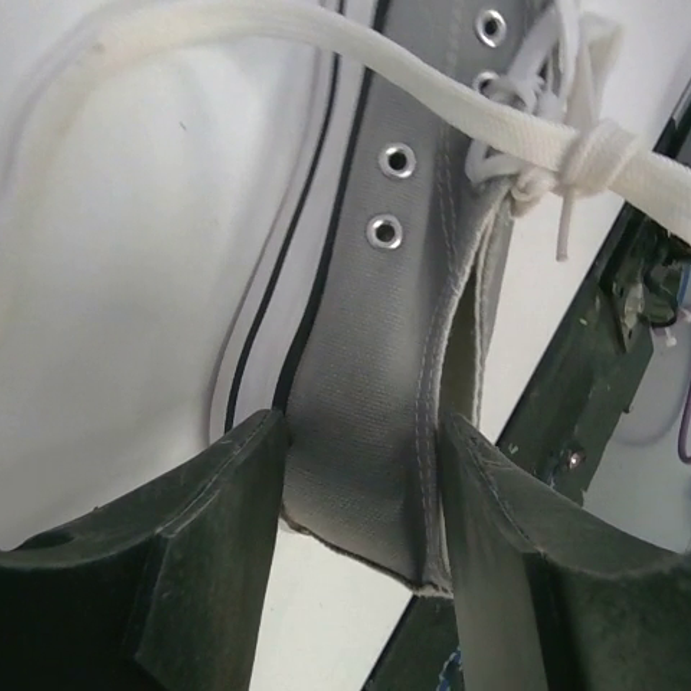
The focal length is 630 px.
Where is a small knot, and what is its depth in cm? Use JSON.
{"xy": [605, 147], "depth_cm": 12.9}
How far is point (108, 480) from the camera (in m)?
0.151
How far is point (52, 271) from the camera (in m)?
0.131
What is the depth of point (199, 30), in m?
0.146
